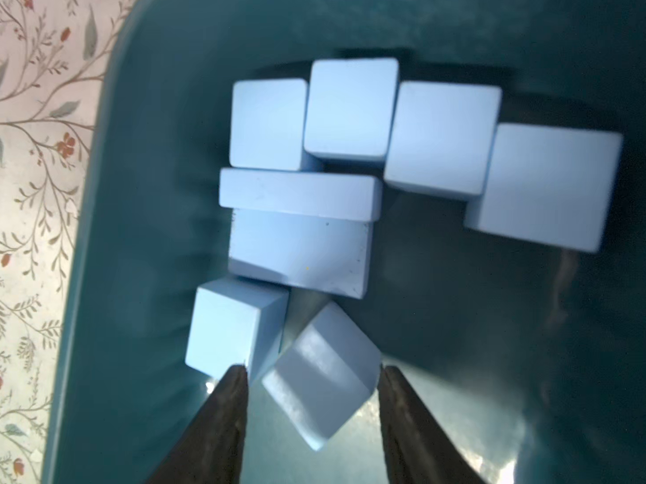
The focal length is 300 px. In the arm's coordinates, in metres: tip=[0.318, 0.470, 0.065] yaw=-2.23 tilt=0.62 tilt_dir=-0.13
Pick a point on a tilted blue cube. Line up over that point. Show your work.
Tilted blue cube: pixel (323, 396)
Going straight down, the gripper lands at: (322, 375)
Error right in the picture ~ 0.001 m
Error up in the picture ~ -0.006 m
Picture right, in the arm's axes = (cos(yaw), sin(yaw)) = (cos(-2.23), sin(-2.23)) = (-0.612, -0.790)
Picture up, in the arm's axes = (-sin(yaw), cos(yaw)) = (0.790, -0.612)
Move = error right * picture right + error up * picture up = 0.001 * (-0.612, -0.790) + (-0.006) * (0.790, -0.612) = (-0.005, 0.003) m
New position = tip + move = (0.318, 0.470) + (-0.005, 0.003) = (0.313, 0.473) m
Length of the move = sqrt((-0.005)**2 + 0.003**2) = 0.006 m
Lined up before the move (within 0.02 m)? 0.006 < 0.02, so yes
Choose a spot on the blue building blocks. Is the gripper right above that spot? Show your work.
Blue building blocks: pixel (352, 111)
Going straight down, the gripper lands at: (322, 375)
Error right in the picture ~ 0.011 m
Error up in the picture ~ 0.083 m
Picture right, in the arm's axes = (cos(yaw), sin(yaw)) = (cos(-2.23), sin(-2.23)) = (-0.612, -0.790)
Picture up, in the arm's axes = (-sin(yaw), cos(yaw)) = (0.790, -0.612)
Move = error right * picture right + error up * picture up = 0.011 * (-0.612, -0.790) + 0.083 * (0.790, -0.612) = (0.059, -0.059) m
New position = tip + move = (0.318, 0.470) + (0.059, -0.059) = (0.377, 0.411) m
Length of the move = sqrt(0.059**2 + (-0.059)**2) = 0.083 m
Lined up (within 0.02 m)? 0.083 >= 0.02, so no
